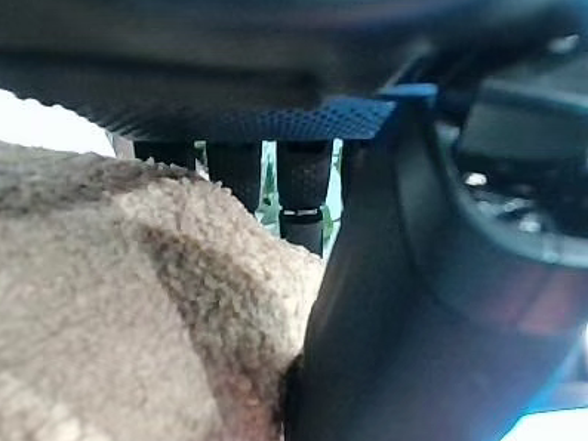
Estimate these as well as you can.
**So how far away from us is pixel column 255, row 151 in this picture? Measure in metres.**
About 0.130 m from the camera.

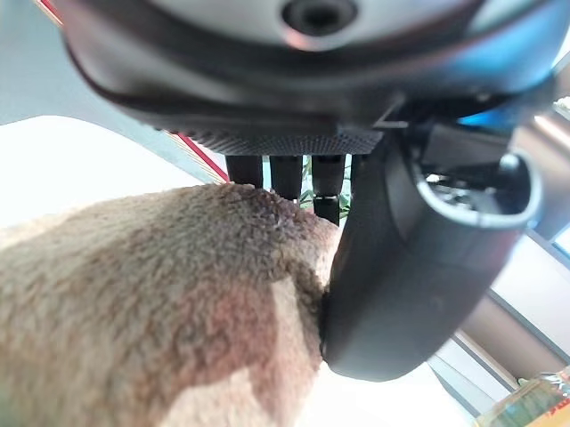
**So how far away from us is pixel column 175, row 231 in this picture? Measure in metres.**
About 0.072 m from the camera.

